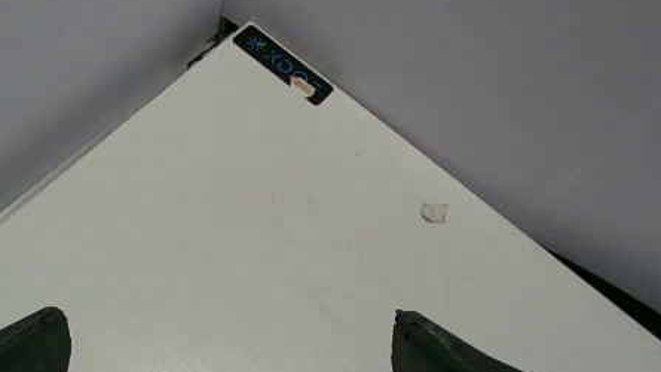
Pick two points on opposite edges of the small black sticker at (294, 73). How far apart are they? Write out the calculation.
True size ≈ 11.0 cm
Opposite edges: (241, 31), (325, 97)
Apparent size = √((325 − 241)² + (97 − 31)²) = 107 px
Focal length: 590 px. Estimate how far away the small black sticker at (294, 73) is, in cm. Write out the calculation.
Depth = focal length × true size ÷ apparent size = 590 × 11.0 ÷ 107 = 60.7 cm
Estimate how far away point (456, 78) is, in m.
0.523
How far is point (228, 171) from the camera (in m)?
0.524
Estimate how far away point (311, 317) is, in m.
0.484
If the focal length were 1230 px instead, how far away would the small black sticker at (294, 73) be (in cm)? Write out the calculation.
Depth = focal length × true size ÷ apparent size = 1230 × 11.0 ÷ 107 = 126.4 cm
